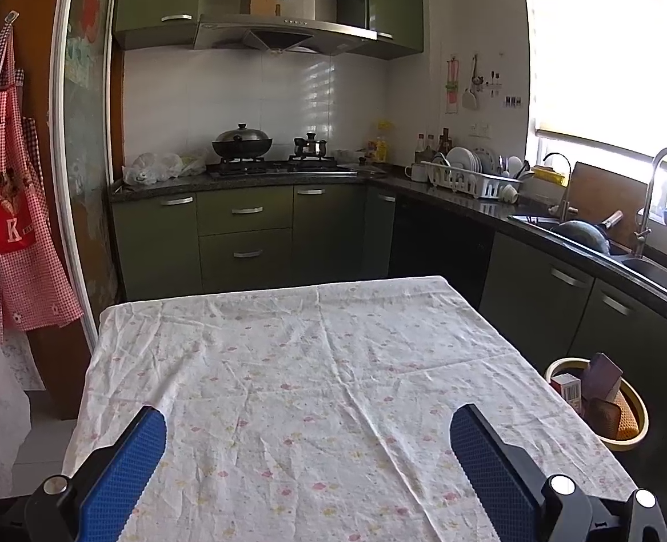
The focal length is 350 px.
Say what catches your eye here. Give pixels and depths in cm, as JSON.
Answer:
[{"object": "wok", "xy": [242, 142], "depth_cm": 164.8}, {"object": "red checked apron", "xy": [16, 235], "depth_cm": 70.4}, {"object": "table", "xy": [283, 350], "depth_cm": 46.8}]

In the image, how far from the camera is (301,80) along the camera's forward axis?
2.012m

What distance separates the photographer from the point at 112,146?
1.535m

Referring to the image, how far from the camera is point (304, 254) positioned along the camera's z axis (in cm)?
184.1

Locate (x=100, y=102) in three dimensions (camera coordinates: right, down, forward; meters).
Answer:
(-1.050, -0.837, 1.244)

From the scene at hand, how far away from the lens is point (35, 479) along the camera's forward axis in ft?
2.350

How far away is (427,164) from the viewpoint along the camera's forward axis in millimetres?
1733

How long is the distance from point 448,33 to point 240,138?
142.5 cm

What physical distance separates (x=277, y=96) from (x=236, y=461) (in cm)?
213.6

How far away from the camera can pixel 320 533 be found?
0.224 m

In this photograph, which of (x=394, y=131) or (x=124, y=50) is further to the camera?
(x=394, y=131)

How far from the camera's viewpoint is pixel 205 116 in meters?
1.850

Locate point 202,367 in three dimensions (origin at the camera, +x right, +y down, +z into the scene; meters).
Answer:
(-0.167, 0.122, 0.416)

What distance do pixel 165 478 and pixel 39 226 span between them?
0.896 meters

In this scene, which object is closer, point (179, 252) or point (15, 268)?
point (15, 268)

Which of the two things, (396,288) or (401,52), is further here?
(401,52)

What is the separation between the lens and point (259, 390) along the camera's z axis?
0.386 meters

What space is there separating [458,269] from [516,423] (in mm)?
999
